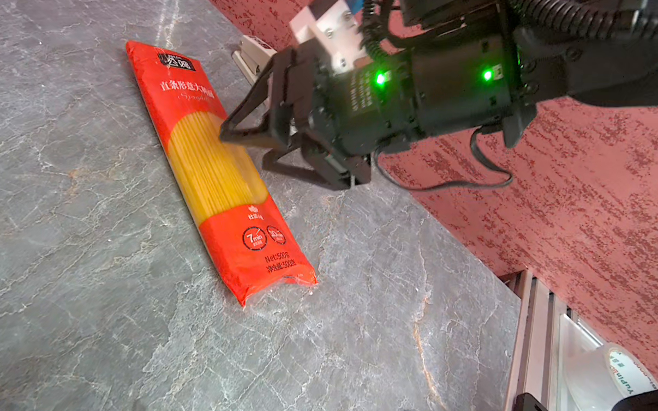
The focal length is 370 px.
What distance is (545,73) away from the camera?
0.20m

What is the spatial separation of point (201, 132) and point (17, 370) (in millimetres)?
229

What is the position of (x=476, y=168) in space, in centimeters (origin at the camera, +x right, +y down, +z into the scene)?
(20.2, -4.7, 56.2)

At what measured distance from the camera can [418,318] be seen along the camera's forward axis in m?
0.40

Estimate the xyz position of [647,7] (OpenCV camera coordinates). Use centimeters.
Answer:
(12.3, -7.2, 16.9)

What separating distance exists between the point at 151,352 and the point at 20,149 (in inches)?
7.43

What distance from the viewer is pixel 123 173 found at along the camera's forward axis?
0.30 m

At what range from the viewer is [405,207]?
0.51 m

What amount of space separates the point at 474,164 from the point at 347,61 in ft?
1.13

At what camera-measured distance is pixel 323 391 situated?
286 mm

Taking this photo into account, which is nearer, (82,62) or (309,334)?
(309,334)

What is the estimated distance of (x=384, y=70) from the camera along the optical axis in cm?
24.6

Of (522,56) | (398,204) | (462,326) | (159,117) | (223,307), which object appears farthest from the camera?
(398,204)

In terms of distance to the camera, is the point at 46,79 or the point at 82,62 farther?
the point at 82,62

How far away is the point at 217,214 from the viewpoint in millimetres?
301

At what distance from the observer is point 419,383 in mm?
345

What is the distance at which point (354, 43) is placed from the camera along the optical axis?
0.28 metres

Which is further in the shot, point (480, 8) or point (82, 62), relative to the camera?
point (82, 62)

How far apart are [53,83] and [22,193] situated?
129mm

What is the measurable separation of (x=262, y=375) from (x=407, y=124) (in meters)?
0.19

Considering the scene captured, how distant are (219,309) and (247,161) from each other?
0.475 feet

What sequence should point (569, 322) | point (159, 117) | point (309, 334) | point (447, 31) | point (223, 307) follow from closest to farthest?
1. point (447, 31)
2. point (223, 307)
3. point (309, 334)
4. point (159, 117)
5. point (569, 322)

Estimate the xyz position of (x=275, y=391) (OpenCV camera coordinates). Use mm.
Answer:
(-41, 129, 265)
